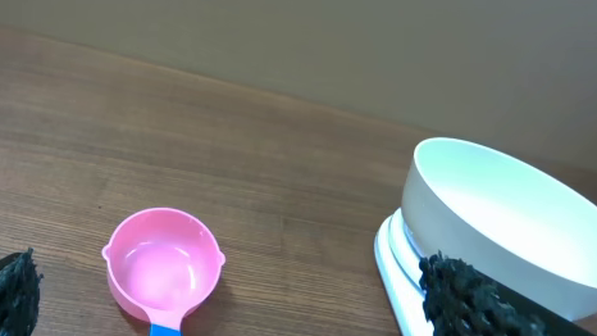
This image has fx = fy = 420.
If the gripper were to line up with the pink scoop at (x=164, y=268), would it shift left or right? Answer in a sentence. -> For alignment with the pink scoop at (x=164, y=268), the direction of travel is left.
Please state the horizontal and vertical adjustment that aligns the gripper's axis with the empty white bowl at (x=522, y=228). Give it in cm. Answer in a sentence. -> To center the empty white bowl at (x=522, y=228) on the tool axis, the gripper moves 25.1 cm right and 16.8 cm down.
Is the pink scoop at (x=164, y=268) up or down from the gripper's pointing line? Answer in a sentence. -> For pointing at the pink scoop at (x=164, y=268), the required vertical shift in the gripper's frame is down.
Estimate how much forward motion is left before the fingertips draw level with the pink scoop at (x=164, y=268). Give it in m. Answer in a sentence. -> The remaining forward travel before the fingers are even with the pink scoop at (x=164, y=268) is 0.151 m.
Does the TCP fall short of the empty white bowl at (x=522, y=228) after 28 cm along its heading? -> No
